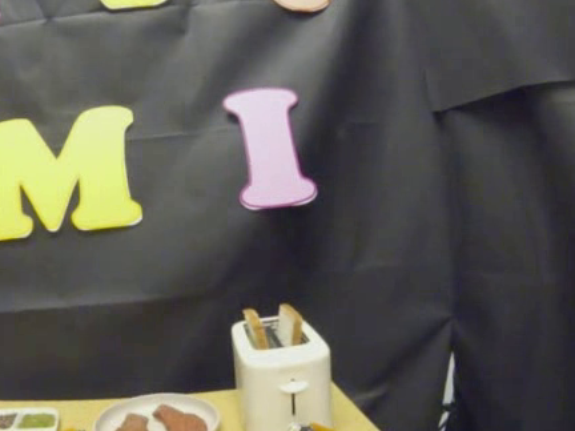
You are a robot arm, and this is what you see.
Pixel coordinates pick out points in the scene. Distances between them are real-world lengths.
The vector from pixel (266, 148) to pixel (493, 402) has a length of 33.4 inches.
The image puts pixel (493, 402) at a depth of 32.6 inches.
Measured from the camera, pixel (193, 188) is 34.8 inches away.
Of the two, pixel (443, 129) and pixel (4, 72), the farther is pixel (443, 129).
